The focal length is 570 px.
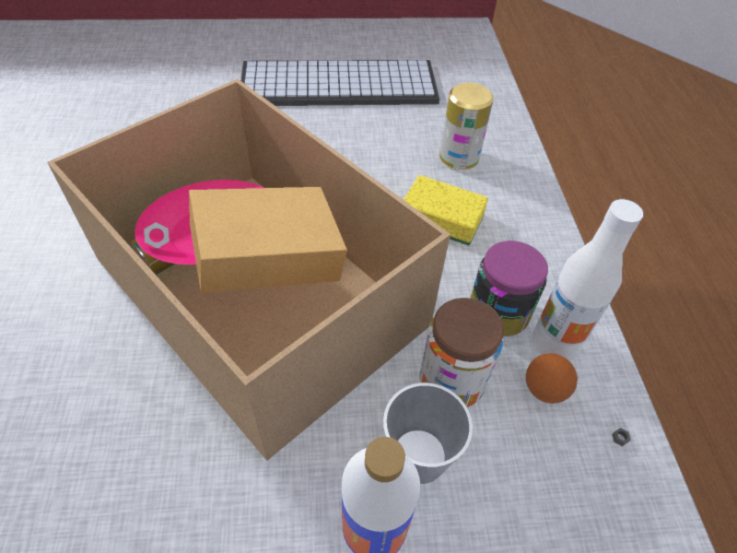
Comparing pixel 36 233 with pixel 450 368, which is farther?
pixel 36 233

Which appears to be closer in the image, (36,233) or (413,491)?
(413,491)

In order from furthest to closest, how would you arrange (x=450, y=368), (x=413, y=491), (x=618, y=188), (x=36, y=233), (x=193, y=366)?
(x=618, y=188) > (x=36, y=233) > (x=193, y=366) > (x=450, y=368) > (x=413, y=491)

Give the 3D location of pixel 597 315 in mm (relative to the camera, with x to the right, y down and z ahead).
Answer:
(251, 43, 621)

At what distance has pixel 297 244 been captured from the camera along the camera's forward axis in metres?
0.584

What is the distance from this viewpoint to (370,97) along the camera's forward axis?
1.011 m

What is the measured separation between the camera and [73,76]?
1.044 m

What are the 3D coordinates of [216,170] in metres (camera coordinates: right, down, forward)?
(-0.220, -0.153, 0.823)

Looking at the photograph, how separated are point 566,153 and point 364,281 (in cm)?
177.5

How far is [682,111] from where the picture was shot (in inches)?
97.44

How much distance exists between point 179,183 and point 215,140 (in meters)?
0.078

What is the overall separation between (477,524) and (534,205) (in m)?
0.487

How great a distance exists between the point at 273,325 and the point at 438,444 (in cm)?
24.8

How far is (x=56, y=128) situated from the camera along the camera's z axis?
948 millimetres

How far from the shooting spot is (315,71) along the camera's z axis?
1.052 meters

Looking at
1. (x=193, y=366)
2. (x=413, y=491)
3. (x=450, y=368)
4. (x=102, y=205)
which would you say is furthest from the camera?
(x=102, y=205)

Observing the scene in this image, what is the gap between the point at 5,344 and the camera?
686mm

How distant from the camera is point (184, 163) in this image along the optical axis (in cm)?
77.3

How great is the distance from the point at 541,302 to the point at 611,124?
1.950 meters

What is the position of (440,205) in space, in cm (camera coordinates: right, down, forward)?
(10.3, -10.1, 80.8)

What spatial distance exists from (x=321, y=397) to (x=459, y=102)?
477mm

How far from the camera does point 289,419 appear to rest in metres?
0.584

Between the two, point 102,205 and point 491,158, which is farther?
point 491,158
